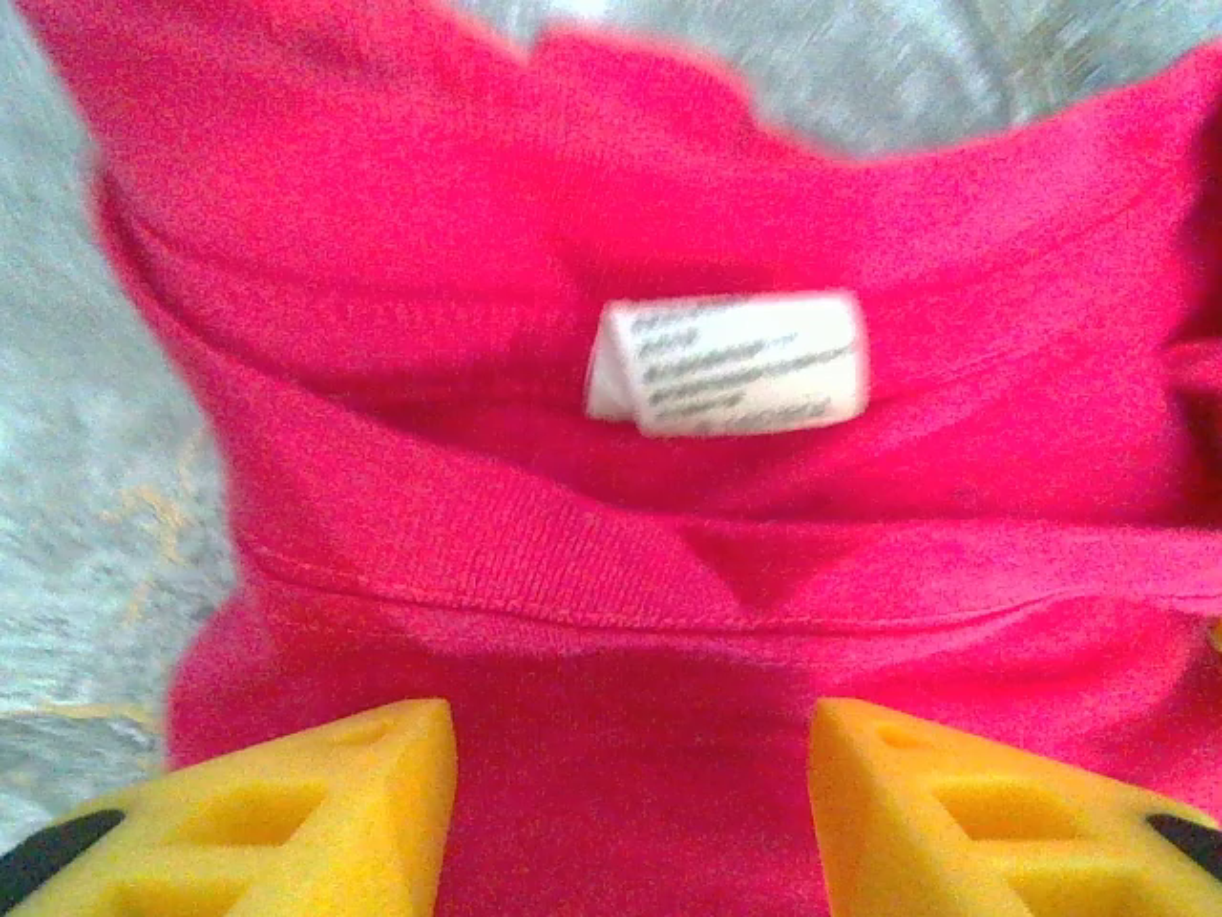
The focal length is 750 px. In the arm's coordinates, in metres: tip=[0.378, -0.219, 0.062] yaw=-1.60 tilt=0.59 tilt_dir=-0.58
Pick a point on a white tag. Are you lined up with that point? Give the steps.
White tag: pixel (724, 362)
Where the gripper would land: (574, 689)
Error right in the image ≈ 0.020 m
Error up in the image ≈ 0.051 m
Image right, in the arm's axes = (cos(yaw), sin(yaw)) = (cos(-1.60), sin(-1.60)) = (-0.029, -1.000)
Image up, in the arm's axes = (-sin(yaw), cos(yaw)) = (1.000, -0.029)
Move = error right · image right + error up · image up = 0.020 · (-0.029, -1.000) + 0.051 · (1.000, -0.029) = (0.050, -0.021) m
Goal = tip + move = (0.378, -0.219) + (0.050, -0.021) = (0.428, -0.240) m
Length of the move = √(0.050² + (-0.021)²) = 0.054 m
Lined up (within 0.02 m)? 0.054 ≥ 0.02, so no
